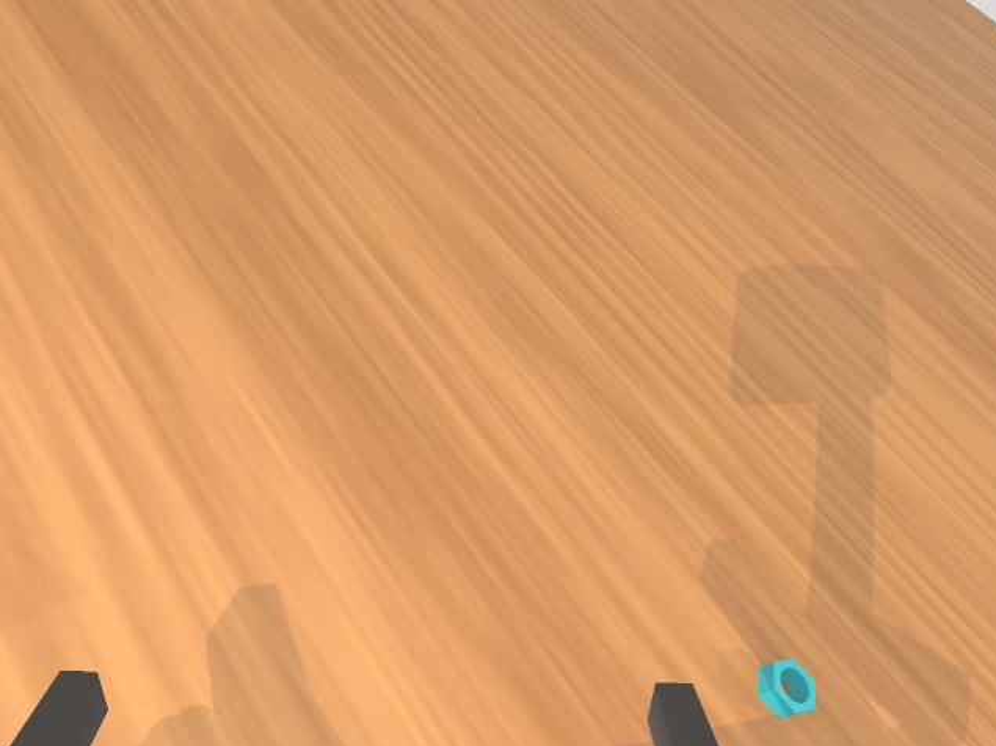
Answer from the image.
The in-plane displacement between the gripper axis and the spot at pixel [642, 157] amounts to 4.1 in to the right and 1.6 in up.
The horizontal offset in the image from the tool tip to the nut is 4.2 in to the right.
Right now, the spot at pixel [468, 659] is 2.2 in from the gripper tips.
Aligning the TCP with the spot at pixel [960, 422] requires a shift to the right.
The forward offset of the spot at pixel [960, 422] from the gripper's fingertips along the gripper's pointing direction is 7.2 in.
